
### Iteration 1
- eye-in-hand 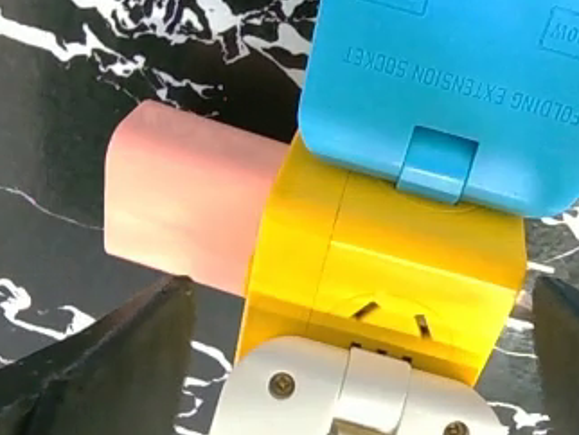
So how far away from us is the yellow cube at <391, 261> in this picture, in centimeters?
The depth is 15.0 cm.
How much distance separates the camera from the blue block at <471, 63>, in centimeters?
13.8 cm.
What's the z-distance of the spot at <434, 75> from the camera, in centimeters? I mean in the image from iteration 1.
The spot at <434, 75> sits about 14.1 cm away.

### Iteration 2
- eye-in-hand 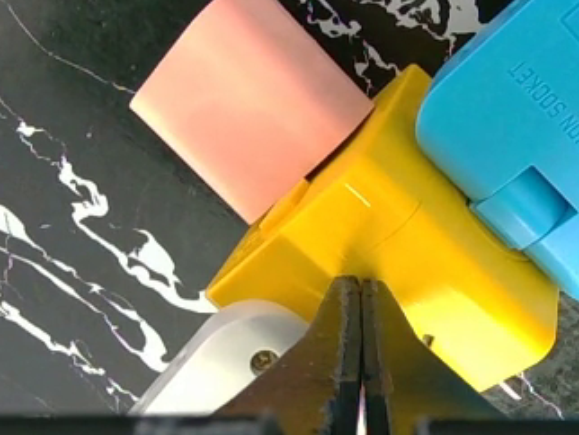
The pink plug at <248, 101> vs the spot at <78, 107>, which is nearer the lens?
The pink plug at <248, 101>, it seems.
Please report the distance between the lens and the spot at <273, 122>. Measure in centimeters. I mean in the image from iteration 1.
Roughly 20.6 cm from the viewpoint.

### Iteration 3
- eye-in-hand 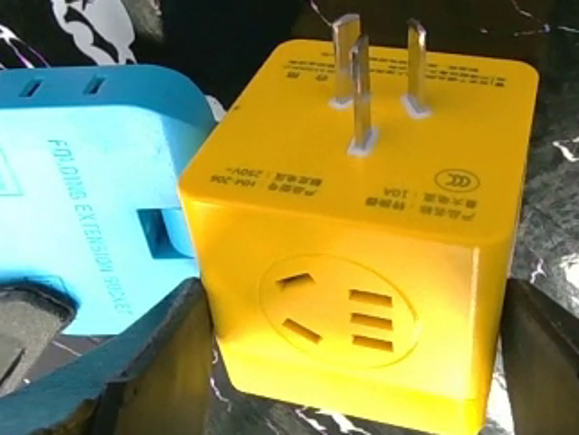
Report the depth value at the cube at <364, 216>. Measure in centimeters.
11.4 cm from the camera.
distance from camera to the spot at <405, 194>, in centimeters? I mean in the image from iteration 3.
Looks like 11.5 cm.
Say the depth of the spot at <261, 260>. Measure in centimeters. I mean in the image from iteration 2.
15.4 cm, roughly.
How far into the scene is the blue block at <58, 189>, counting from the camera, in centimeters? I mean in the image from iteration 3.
Somewhere near 15.3 cm.
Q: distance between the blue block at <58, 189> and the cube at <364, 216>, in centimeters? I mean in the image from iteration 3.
7.2 cm or so.
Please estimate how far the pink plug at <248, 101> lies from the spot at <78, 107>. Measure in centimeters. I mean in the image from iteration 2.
About 9.1 cm, straight-line.
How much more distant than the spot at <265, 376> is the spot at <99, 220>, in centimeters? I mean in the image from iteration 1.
8.7 cm, approximately.
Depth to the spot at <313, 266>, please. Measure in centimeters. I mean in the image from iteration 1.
15.5 cm or so.
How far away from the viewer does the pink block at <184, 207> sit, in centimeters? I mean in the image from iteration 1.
18.1 cm, roughly.
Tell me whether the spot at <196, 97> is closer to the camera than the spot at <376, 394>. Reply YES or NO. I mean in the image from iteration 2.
NO
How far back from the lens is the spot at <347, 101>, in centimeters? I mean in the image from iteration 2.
The depth is 15.8 cm.
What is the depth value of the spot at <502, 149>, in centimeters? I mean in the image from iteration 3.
About 12.0 cm.
